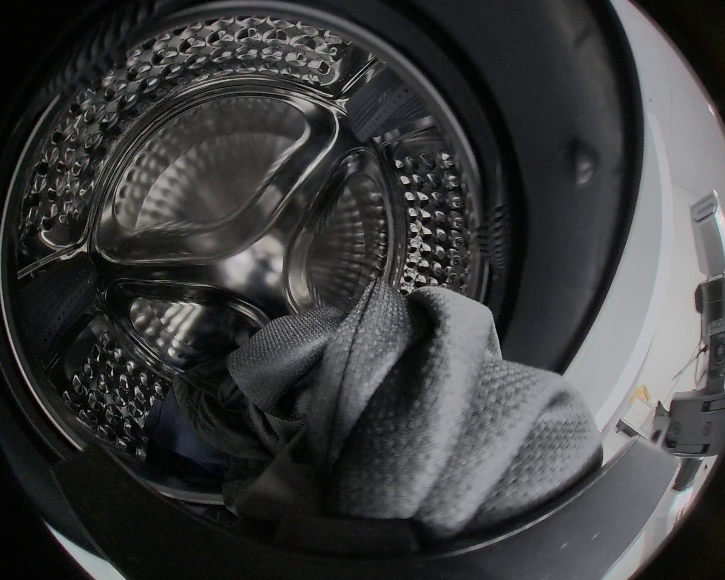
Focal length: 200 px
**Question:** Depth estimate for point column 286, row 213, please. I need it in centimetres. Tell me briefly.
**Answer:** Point column 286, row 213 lies at roughly 22.9 cm from the camera.

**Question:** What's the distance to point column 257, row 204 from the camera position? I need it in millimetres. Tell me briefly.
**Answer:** Point column 257, row 204 is at a depth of 206 mm.

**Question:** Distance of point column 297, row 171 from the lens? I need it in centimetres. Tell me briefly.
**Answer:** The depth of point column 297, row 171 is 22.0 cm.

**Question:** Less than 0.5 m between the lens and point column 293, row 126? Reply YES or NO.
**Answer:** YES

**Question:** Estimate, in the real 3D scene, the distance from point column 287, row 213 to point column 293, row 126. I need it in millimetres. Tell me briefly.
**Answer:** Going straight from point column 287, row 213 to point column 293, row 126 covers 123 mm.

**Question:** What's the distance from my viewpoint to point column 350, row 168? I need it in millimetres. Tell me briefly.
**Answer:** In camera coordinates, point column 350, row 168 has a depth of 269 mm.

